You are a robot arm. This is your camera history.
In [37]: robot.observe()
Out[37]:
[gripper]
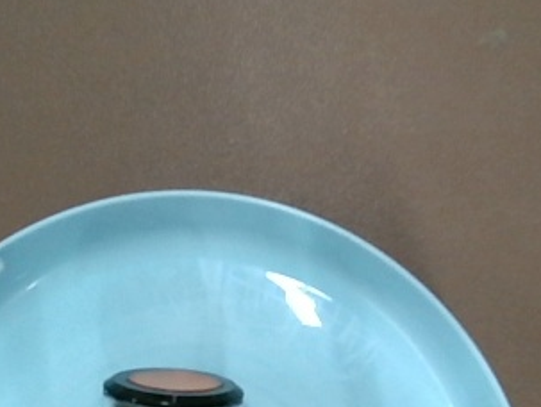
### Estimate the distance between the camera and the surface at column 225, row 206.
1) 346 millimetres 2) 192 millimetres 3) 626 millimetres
2

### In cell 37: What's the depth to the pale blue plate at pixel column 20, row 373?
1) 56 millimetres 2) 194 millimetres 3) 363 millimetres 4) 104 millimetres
2

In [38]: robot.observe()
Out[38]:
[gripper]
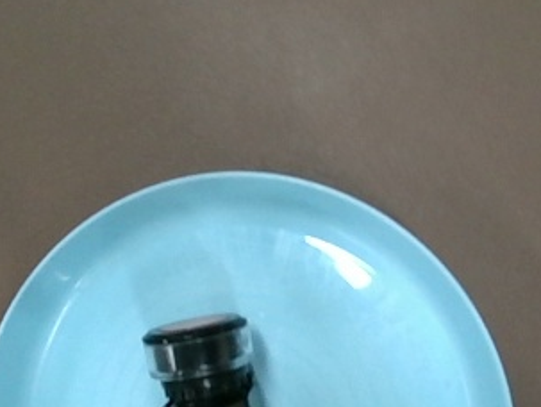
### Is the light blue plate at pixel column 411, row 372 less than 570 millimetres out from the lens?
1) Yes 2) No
1

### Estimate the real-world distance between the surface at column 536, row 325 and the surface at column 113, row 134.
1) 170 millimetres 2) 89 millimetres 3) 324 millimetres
1

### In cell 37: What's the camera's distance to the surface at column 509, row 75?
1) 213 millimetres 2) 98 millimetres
1

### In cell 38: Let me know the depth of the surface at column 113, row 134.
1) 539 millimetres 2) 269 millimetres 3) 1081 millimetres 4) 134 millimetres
2

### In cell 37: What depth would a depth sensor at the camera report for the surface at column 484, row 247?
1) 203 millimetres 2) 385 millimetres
1

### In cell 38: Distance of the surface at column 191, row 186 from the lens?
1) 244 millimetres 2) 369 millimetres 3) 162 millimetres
1

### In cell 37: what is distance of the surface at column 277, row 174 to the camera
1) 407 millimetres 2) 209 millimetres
2

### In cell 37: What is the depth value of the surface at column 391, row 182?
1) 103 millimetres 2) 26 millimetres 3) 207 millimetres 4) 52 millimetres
3

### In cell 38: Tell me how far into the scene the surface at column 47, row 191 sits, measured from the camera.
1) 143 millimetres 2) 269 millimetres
2

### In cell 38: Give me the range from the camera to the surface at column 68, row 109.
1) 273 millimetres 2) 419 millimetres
1

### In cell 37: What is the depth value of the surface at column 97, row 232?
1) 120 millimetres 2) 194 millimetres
2

